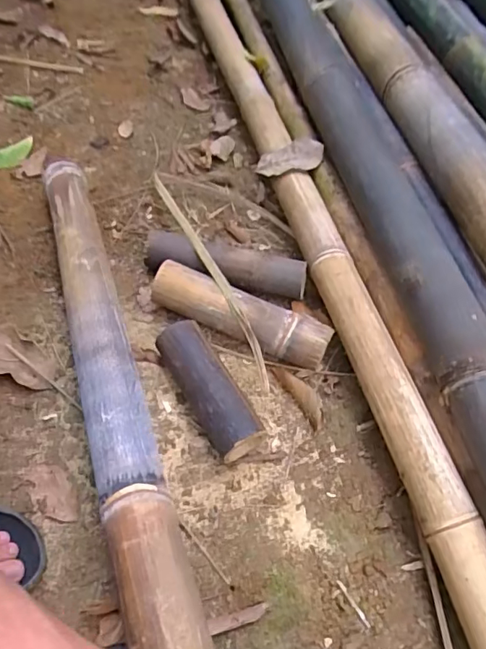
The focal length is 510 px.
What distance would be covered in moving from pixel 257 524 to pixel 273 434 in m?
0.120

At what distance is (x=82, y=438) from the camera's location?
623 mm

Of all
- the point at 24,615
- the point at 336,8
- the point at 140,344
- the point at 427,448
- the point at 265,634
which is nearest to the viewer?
the point at 24,615

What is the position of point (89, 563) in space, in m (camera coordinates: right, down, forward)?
(-0.168, 0.262, 0.535)

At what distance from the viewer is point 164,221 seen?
0.835 meters

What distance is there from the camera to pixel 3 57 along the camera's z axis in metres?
1.110

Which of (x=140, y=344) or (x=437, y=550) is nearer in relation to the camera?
(x=437, y=550)

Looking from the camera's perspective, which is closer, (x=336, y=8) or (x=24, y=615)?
(x=24, y=615)

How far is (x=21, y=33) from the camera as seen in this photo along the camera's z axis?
1.136 metres

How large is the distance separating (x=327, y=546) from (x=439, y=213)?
0.526m

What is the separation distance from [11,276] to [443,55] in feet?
3.071

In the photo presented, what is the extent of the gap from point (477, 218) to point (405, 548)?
1.528 ft

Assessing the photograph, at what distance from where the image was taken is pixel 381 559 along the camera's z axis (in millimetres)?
550

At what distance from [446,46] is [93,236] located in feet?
2.745

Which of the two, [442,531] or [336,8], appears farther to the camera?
[336,8]

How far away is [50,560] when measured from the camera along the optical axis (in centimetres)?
53.9

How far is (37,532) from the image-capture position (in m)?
0.534

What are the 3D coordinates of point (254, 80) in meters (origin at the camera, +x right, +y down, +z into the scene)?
(0.021, -0.430, 0.959)

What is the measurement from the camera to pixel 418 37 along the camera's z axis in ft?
3.867

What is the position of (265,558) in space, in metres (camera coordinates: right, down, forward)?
(0.025, 0.259, 0.544)

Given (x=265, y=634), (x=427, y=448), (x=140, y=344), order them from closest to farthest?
(x=265, y=634)
(x=427, y=448)
(x=140, y=344)

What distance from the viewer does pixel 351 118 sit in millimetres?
922

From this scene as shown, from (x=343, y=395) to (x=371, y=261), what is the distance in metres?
0.191
